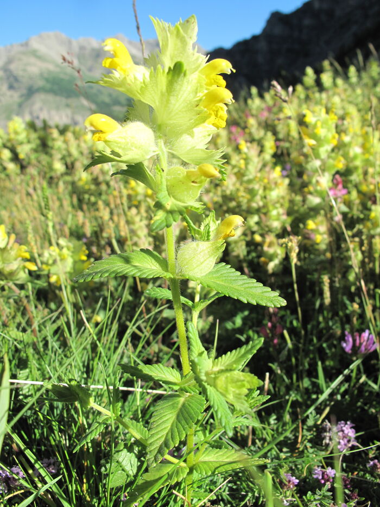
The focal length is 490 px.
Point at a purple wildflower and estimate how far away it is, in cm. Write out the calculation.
Location: (272, 327)
Edges: (273, 308), (274, 346)
Size in the image = √((274 − 273)² + (346 − 308)²) = 38 px
True size ≈ 2.6 cm
Distance from the camera = focal length × true size ÷ size in the image = 490 × 2.6 ÷ 38 = 33.5 cm
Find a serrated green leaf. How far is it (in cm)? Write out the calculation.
Location: (239, 286)
Edges: (189, 276), (285, 304)
Size in the image = √((285 − 189)² + (304 − 276)²) = 100 px
True size ≈ 4.0 cm
Distance from the camera = focal length × true size ÷ size in the image = 490 × 4.0 ÷ 100 = 19.6 cm
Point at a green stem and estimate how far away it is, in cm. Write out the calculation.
Location: (177, 301)
Edges: (168, 227), (185, 374)
Size in the image = √((185 − 168)² + (374 − 227)²) = 148 px
True size ≈ 6.2 cm
Distance from the camera = focal length × true size ÷ size in the image = 490 × 6.2 ÷ 148 = 20.5 cm
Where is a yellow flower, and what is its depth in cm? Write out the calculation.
Location: (124, 137)
Edges: (86, 120), (156, 152)
Size in the image = √((156 − 86)² + (152 − 120)²) = 77 px
True size ≈ 3.1 cm
Distance from the camera = focal length × true size ÷ size in the image = 490 × 3.1 ÷ 77 = 19.7 cm
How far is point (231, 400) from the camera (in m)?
0.175
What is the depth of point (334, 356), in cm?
34.4
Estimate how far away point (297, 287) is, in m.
0.461
